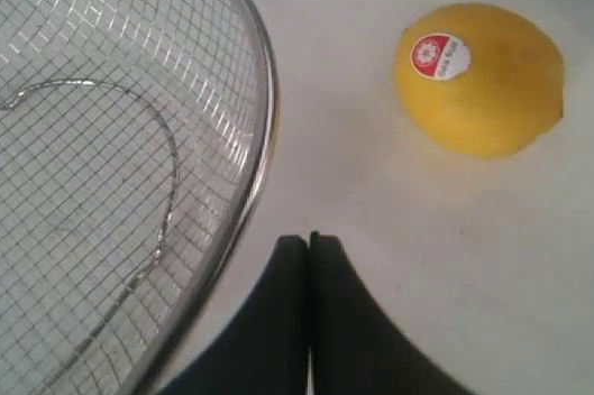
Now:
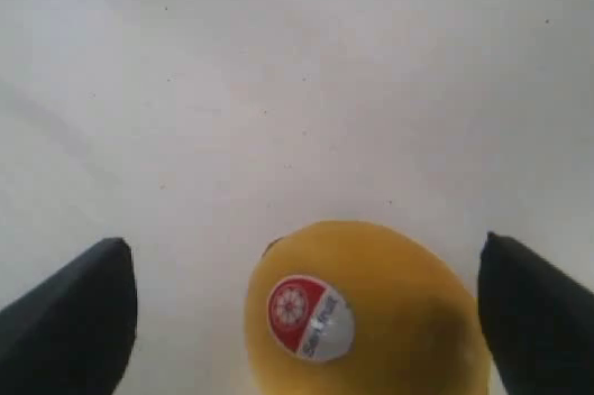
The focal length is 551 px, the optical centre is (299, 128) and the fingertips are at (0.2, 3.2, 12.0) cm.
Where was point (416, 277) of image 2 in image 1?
[511, 26]
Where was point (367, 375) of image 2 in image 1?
[480, 81]
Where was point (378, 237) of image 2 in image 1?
[483, 7]
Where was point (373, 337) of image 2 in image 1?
[483, 59]
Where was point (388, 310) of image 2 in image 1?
[492, 44]
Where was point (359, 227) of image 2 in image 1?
[470, 3]
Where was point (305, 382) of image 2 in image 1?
[440, 92]
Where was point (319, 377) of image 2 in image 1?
[449, 87]
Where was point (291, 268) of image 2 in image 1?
[425, 31]
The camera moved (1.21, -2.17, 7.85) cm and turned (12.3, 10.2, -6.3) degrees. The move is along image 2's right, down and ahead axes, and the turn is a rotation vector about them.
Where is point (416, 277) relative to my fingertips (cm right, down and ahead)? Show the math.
Same point in image 1: (511, 26)
Lens distortion: small
With the camera's turn undone = (511, 26) rotated by (-12.3, -10.2, 6.3) degrees = (405, 165)
Disparity in y = 165 - 277 = -112 px
Pixels from centre = 165 - 128 = 37 px
Depth = (focal length · move down - pixels from centre · move ahead) / disparity = (551 · (-2.17) - 37 · 7.85) / (-112) = (-1195.67 - 290.45) / (-112) = -1486.12 / (-112) = 13.3 cm
Right of the camera = (x - centre x) · depth / focal length = (416 - 299) · 13.3 / 551 = 2.8 cm
Down from the camera = (y - centre y) · depth / focal length = (277 - 128) · 13.3 / 551 = 3.6 cm
From the fingertips = (right, down, depth) - fingertips = (2.8, 3.6, 13.3) - (0.2, 3.2, 12.0) = (2.6, 0.4, 1.3) cm
Would the fingertips close on that exact spot? maybe
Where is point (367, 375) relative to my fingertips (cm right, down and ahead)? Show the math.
Same point in image 1: (480, 81)
Lens distortion: small
With the camera's turn undone = (480, 81) rotated by (-12.3, -10.2, 6.3) degrees = (375, 214)
Disparity in y = 214 - 375 = -161 px
Pixels from centre = 214 - 128 = 86 px
Depth = (focal length · move down - pixels from centre · move ahead) / disparity = (551 · (-2.17) - 86 · 7.85) / (-161) = (-1195.67 - 675.1) / (-161) = -1870.77 / (-161) = 11.6 cm
Right of the camera = (x - centre x) · depth / focal length = (367 - 299) · 11.6 / 551 = 1.4 cm
Down from the camera = (y - centre y) · depth / focal length = (375 - 128) · 11.6 / 551 = 5.2 cm
From the fingertips = (right, down, depth) - fingertips = (1.4, 5.2, 11.6) - (0.2, 3.2, 12.0) = (1.2, 2.0, -0.4) cm
Would the fingertips close on that exact spot? maybe
